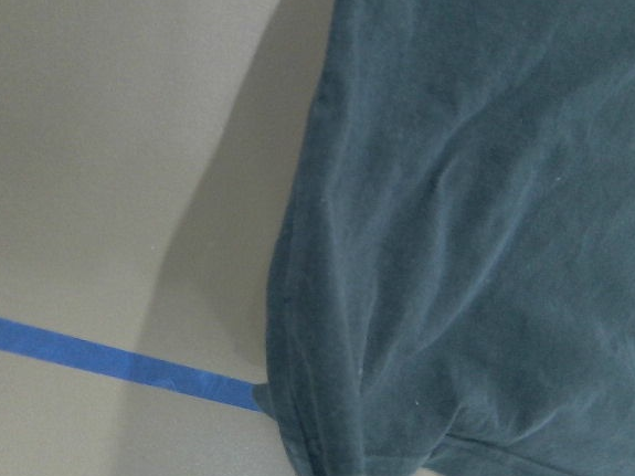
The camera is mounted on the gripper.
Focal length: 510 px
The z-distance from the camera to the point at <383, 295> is 0.199 meters.
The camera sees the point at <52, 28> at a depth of 0.149 meters.
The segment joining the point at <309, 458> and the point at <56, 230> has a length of 0.106 meters.
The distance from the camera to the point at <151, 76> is 0.161 meters.
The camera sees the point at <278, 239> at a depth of 0.179 meters.
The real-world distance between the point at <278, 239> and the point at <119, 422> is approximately 0.085 meters.
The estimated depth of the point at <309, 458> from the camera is 0.156 meters.
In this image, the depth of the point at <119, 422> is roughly 0.178 meters.
